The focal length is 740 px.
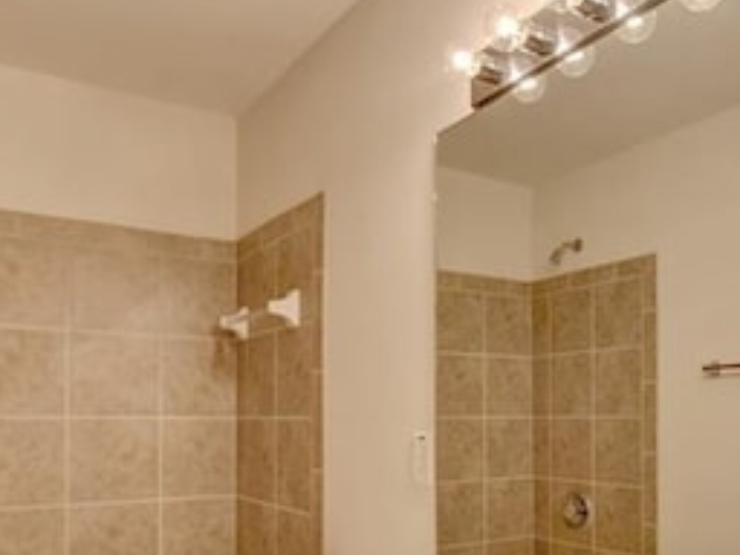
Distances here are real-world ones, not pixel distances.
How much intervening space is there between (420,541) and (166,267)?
158 cm

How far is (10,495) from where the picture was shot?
8.03ft

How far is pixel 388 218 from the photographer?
1902 millimetres

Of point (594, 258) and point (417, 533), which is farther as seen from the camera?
point (417, 533)

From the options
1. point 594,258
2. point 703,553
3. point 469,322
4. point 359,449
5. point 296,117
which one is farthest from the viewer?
point 296,117

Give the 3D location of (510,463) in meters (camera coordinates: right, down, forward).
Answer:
(0.30, 0.39, 1.48)

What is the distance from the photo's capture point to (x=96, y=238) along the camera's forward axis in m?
2.73

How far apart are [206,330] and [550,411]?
1.72 meters

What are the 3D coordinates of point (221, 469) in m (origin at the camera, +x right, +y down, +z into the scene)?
(-0.54, 0.73, 2.75)

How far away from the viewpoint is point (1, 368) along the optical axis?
252 cm

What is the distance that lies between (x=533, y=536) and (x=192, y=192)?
1974mm

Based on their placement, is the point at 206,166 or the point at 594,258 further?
the point at 206,166

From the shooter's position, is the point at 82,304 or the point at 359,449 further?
the point at 82,304

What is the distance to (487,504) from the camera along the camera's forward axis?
151 centimetres

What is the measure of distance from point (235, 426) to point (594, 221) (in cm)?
186

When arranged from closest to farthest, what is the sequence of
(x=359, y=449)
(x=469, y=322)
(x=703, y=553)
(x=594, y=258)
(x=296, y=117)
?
1. (x=703, y=553)
2. (x=594, y=258)
3. (x=469, y=322)
4. (x=359, y=449)
5. (x=296, y=117)

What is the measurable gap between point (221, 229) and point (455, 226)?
1.48 m

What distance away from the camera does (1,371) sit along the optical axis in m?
2.52

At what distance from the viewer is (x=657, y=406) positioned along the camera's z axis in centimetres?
117

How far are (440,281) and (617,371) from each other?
0.53 meters

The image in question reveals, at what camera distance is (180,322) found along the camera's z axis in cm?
280

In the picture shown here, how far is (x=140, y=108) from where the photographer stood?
2870mm

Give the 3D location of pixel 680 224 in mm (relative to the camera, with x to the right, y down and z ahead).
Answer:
(500, -81, 1157)
